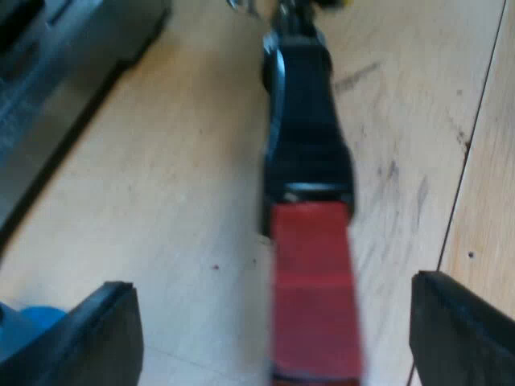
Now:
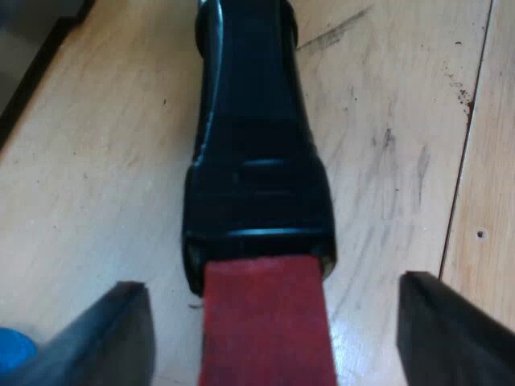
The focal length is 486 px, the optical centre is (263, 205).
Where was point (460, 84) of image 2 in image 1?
[459, 127]
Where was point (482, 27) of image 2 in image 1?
[482, 79]
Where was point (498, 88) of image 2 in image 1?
[493, 132]
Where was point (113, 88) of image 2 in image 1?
[158, 118]
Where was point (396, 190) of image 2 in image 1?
[397, 214]
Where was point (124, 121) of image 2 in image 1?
[165, 145]
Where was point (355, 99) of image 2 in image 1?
[365, 135]
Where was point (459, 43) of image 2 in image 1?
[460, 92]
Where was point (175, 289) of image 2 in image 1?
[199, 285]
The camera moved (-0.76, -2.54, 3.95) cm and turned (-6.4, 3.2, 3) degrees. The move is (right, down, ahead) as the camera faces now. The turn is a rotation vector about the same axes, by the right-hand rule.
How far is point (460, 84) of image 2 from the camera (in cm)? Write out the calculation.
Match in image 1: (459, 127)
Lens distortion: small
With the camera's turn undone = (459, 127) rotated by (6.4, -3.2, -3) degrees = (427, 63)
Disparity in x = 427 - 460 = -33 px
Pixels from centre = 427 - 263 = 164 px
Depth = (focal length × move right - pixels from centre × move ahead) / disparity = (486 × (-0.76) - 164 × 3.95) / (-33) = (-369.36 - 647.8) / (-33) = -1017.16 / (-33) = 30.8 cm
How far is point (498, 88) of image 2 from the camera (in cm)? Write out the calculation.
Match in image 1: (493, 132)
Lens distortion: small
With the camera's turn undone = (493, 132) rotated by (6.4, -3.2, -3) degrees = (460, 66)
Disparity in x = 460 - 498 = -38 px
Pixels from centre = 460 - 263 = 197 px
Depth = (focal length × move right - pixels from centre × move ahead) / disparity = (486 × (-0.76) - 197 × 3.95) / (-38) = (-369.36 - 778.15) / (-38) = -1147.51 / (-38) = 30.2 cm
